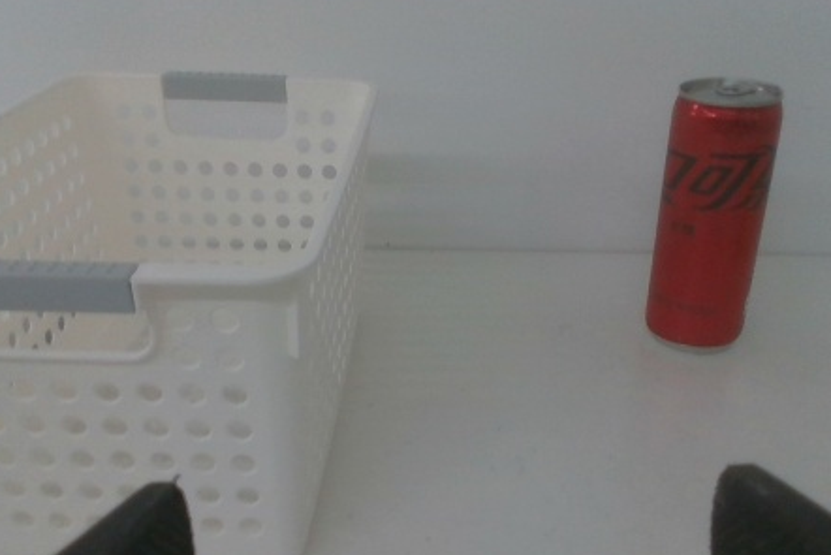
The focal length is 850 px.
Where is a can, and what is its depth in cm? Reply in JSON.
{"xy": [717, 213], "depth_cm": 45.5}
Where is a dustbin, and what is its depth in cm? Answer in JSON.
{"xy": [294, 337], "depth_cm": 28.6}
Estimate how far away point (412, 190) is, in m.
0.62
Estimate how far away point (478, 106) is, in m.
0.59
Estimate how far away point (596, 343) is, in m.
0.51
